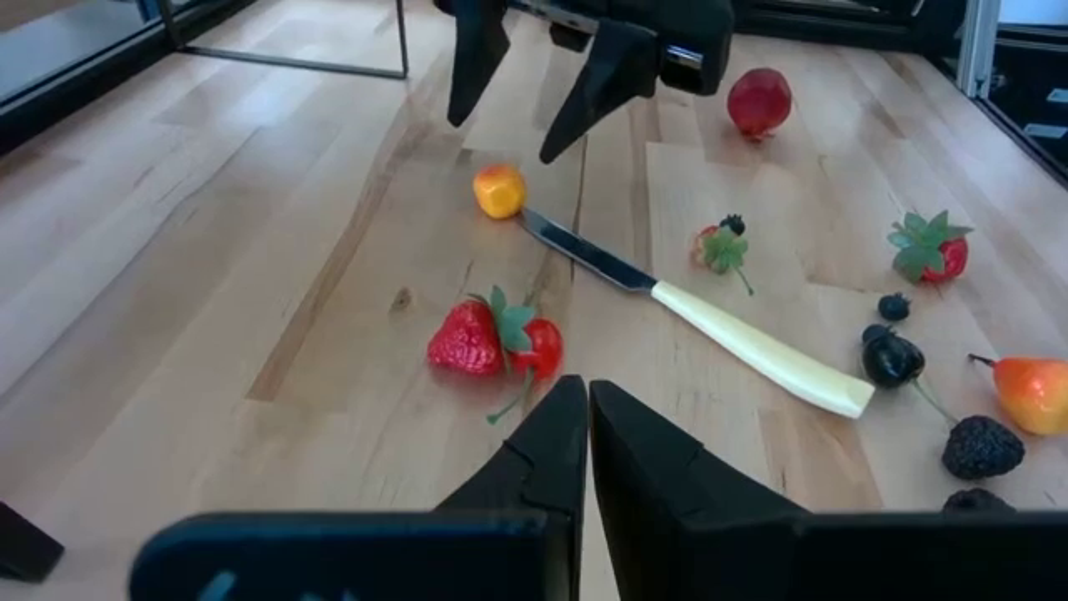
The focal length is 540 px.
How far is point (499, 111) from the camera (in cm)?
42.3
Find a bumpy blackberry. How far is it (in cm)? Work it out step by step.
Location: (983, 446)
Endpoints: (983, 416), (983, 478)
Span in the image = 478 − 416 = 62 px
Real span ≈ 2.5 cm
Depth = focal length × real span ÷ span in the image = 540 × 2.5 ÷ 62 = 21.8 cm
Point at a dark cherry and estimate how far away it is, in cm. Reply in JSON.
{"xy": [888, 354], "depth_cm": 24.5}
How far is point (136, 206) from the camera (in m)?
0.31
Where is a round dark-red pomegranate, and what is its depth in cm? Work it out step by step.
Location: (760, 101)
Endpoints: (737, 80), (782, 124)
Span in the image = √((782 − 737)² + (124 − 80)²) = 63 px
Real span ≈ 4.9 cm
Depth = focal length × real span ÷ span in the image = 540 × 4.9 ÷ 63 = 42.0 cm
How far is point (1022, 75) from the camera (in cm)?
62.5
